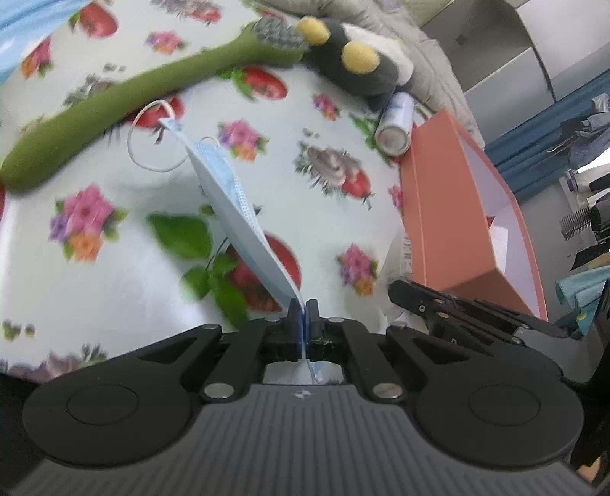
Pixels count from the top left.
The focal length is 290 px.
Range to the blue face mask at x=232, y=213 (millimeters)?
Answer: Roughly 138 millimeters.
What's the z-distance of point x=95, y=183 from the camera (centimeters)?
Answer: Roughly 16.8 centimeters.
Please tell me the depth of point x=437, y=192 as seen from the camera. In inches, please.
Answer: Roughly 13.9 inches.
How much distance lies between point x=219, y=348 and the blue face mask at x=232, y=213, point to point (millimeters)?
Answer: Roughly 71 millimeters.
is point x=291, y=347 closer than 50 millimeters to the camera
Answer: No.
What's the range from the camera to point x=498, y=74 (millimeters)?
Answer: Roughly 1427 millimeters.
